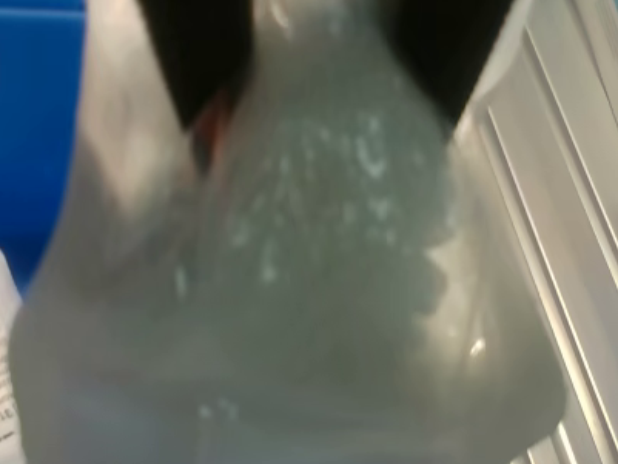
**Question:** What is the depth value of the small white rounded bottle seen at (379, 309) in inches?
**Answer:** No small white rounded bottle in this image

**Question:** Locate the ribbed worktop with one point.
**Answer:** (612, 356)

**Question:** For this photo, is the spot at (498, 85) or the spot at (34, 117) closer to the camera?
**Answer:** spot at (34, 117)

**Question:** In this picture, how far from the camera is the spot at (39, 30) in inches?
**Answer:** 9.8

